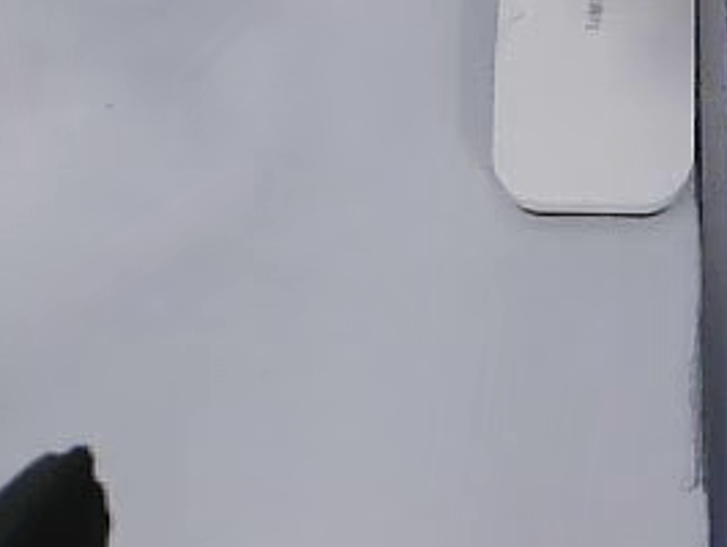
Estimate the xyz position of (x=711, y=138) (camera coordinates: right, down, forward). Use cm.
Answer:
(11.2, -4.4, 42.7)

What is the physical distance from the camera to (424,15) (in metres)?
0.459

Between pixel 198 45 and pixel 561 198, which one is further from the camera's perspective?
pixel 198 45

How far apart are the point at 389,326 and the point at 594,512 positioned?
8.7cm

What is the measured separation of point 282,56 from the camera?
1.522ft

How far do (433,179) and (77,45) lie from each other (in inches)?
5.46

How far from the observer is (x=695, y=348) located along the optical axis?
40.6cm

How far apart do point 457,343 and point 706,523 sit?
0.093 meters

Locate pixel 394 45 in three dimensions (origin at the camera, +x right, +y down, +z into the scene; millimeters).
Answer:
(11, -78, 458)

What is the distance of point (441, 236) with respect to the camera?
0.434 meters

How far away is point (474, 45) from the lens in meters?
0.452

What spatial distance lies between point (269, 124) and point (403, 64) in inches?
1.97

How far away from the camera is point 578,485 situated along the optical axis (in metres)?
0.401

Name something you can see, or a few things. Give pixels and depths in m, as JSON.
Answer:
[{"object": "eraser", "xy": [594, 23], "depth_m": 0.419}]

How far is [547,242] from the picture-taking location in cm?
42.6

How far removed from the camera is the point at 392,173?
443 millimetres
